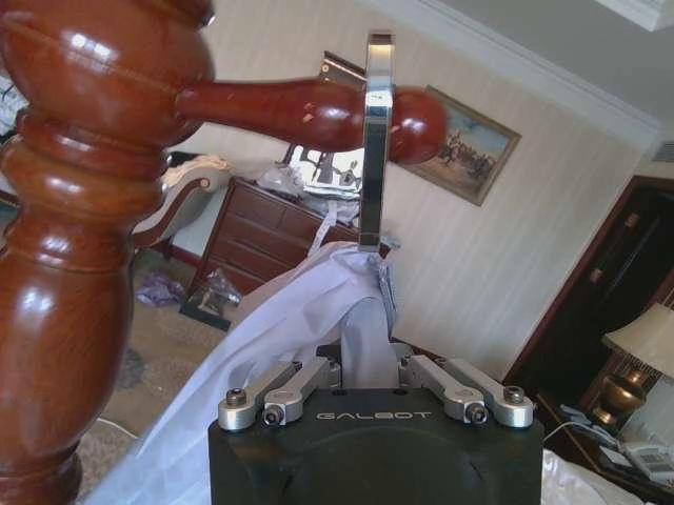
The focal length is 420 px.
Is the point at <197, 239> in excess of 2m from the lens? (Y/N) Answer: Y
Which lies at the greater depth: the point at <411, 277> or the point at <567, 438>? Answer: point at <411, 277>
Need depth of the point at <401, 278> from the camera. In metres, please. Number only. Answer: 3.46
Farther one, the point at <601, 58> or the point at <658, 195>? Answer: point at <658, 195>
